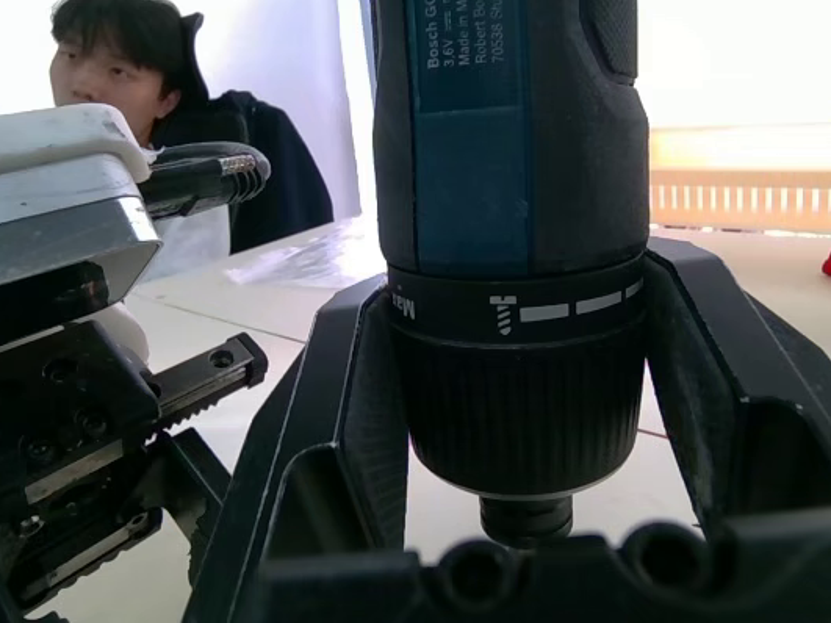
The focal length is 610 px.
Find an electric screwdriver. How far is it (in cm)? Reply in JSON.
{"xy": [509, 136], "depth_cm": 7.1}
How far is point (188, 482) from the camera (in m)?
0.132
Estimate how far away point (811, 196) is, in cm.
57.3
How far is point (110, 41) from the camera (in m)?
0.882
